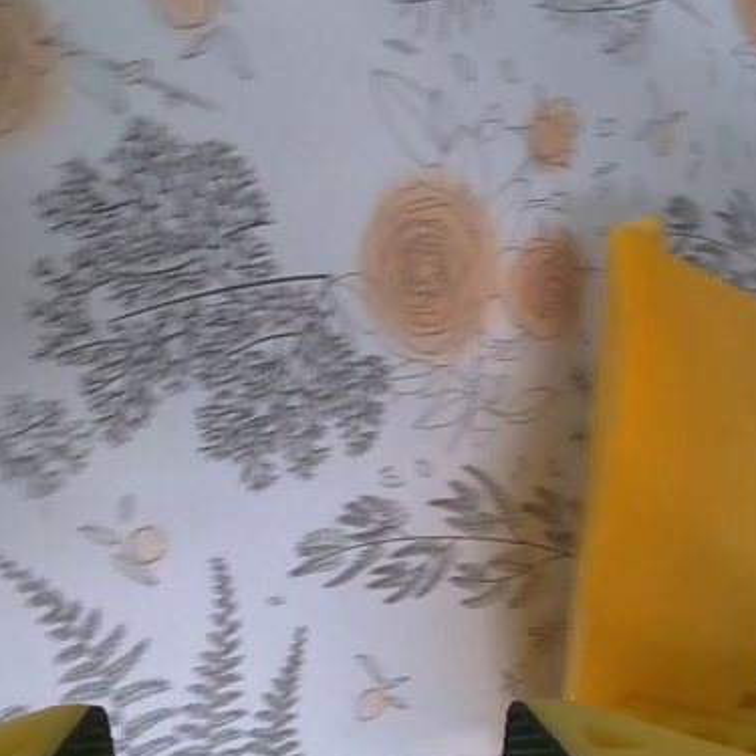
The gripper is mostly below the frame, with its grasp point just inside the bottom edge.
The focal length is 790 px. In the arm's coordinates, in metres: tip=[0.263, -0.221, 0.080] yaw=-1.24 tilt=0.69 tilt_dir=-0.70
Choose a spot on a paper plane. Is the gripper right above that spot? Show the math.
Paper plane: pixel (720, 488)
Spot straight below the gripper: (102, 600)
Gap right in the image ≈ 0.131 m
Gap up in the image ≈ 0.013 m
Image right, in the arm's axes = (cos(yaw), sin(yaw)) = (cos(-1.24), sin(-1.24)) = (0.325, -0.946)
Image up, in the arm's axes = (-sin(yaw), cos(yaw)) = (0.946, 0.325)
Move = gap right × image right + gap up × image up = 0.131 × (0.325, -0.946) + 0.013 × (0.946, 0.325) = (0.055, -0.120) m
Target = tip + move = (0.263, -0.221) + (0.055, -0.120) = (0.318, -0.341) m
Length of the move = √(0.055² + (-0.120)²) = 0.132 m
Lined up (within 0.02 m)? 0.132 ≥ 0.02, so no
